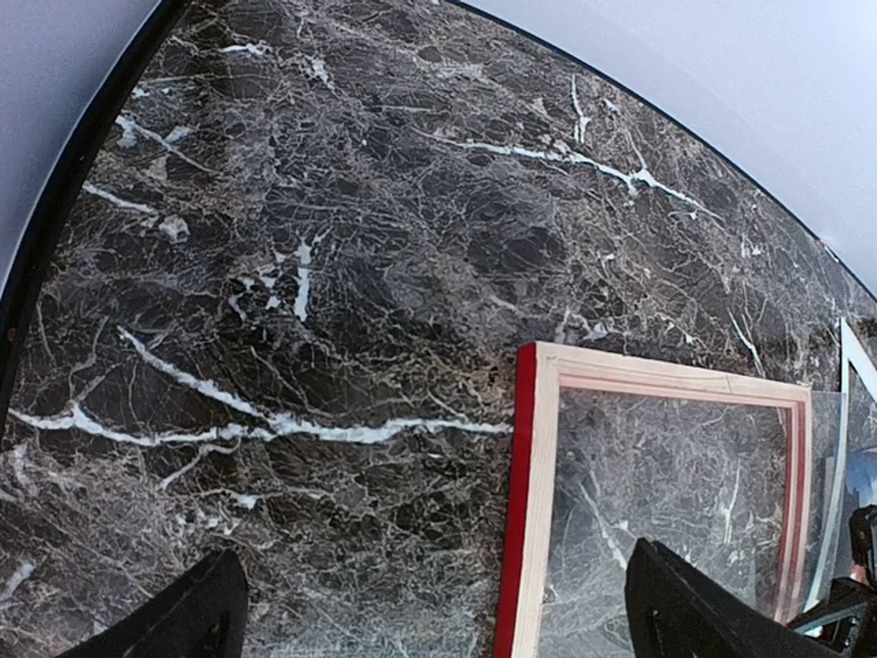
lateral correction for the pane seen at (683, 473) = right
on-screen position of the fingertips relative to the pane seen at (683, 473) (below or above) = below
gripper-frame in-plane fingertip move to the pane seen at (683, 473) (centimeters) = right 18, down 12
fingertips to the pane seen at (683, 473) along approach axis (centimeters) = 16
